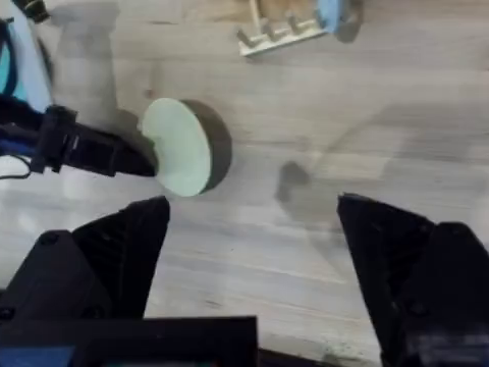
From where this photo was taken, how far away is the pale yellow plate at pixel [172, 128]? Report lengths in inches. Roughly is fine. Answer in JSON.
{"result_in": 17}
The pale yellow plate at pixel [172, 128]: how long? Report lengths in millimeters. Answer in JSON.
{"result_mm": 119}
